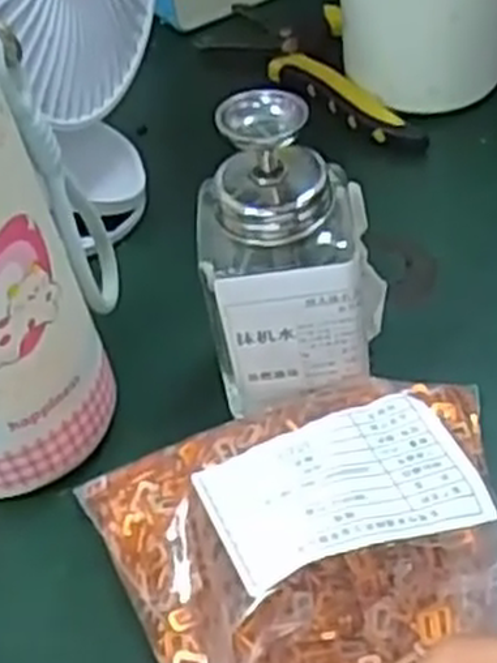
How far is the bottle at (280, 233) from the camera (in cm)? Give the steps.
Opposite edges: (244, 90), (313, 388)
Physical size ≈ 10.5 cm
Size in the image = sqrt((313 - 244)^2 + (388 - 90)^2) = 306 px
Focal length ≈ 990 px
Depth = focal length * physical size / size in the image = 990 * 10.5 / 306 = 34.0 cm
